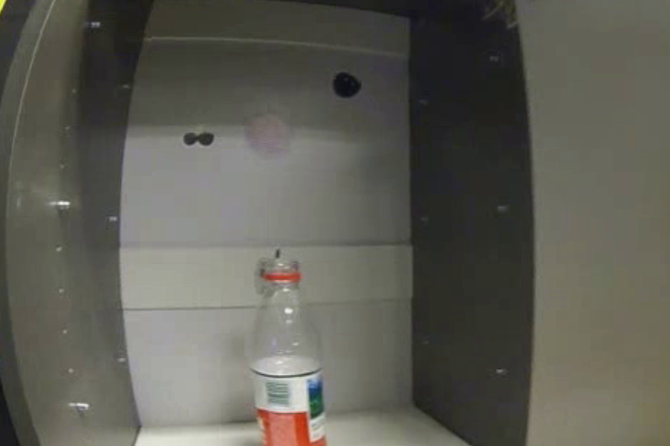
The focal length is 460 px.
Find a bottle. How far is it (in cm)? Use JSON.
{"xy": [286, 344], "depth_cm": 37.2}
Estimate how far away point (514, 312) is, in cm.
37.9
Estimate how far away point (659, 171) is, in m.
0.23
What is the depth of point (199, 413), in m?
0.50
